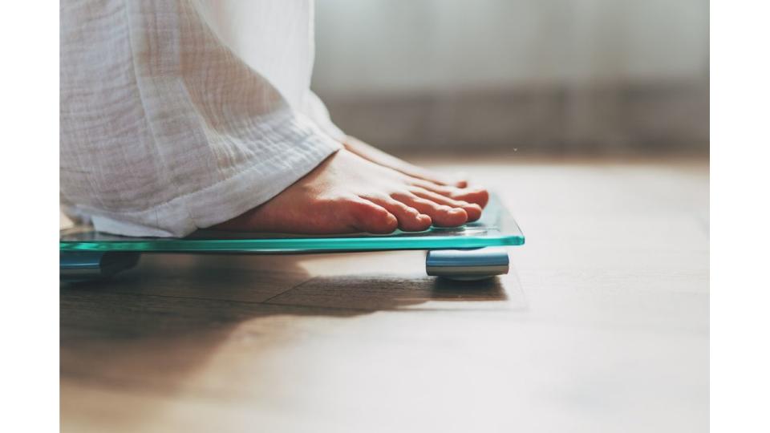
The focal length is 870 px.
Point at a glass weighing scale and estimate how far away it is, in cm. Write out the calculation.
Location: (440, 245)
Opposite edges: (62, 252), (520, 242)
Span in pixels = √((520 - 62)² + (252 - 242)²) = 458 px
Real span ≈ 27.3 cm
Depth = focal length · real span / span in pixels = 870 · 27.3 / 458 = 51.9 cm
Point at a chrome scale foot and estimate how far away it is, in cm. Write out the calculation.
Location: (468, 263)
Opposite edges: (425, 264), (508, 261)
Span in pixels = √((508 - 425)² + (264 - 261)²) = 83 px
Real span ≈ 4.8 cm
Depth = focal length · real span / span in pixels = 870 · 4.8 / 83 = 50.3 cm
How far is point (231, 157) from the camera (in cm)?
54.1
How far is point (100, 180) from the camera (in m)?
0.565
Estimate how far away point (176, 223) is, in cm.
54.5
